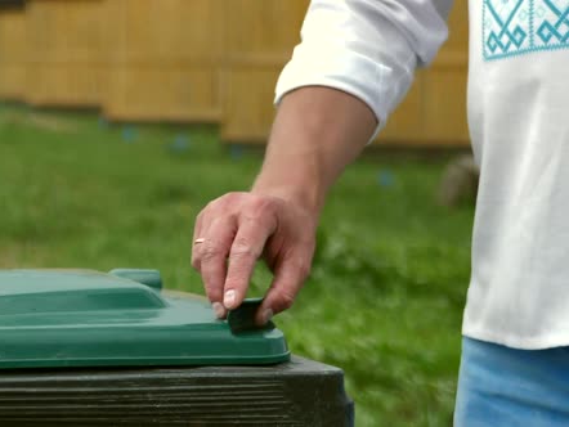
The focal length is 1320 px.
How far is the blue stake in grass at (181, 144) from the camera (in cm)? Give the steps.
Opposite edges: (169, 143), (190, 143)
Physical size ~ 25.0 cm
Size in the image = 190 - 169 = 21 px
Depth = focal length * physical size / size in the image = 1320 * 25.0 / 21 = 1571.4 cm
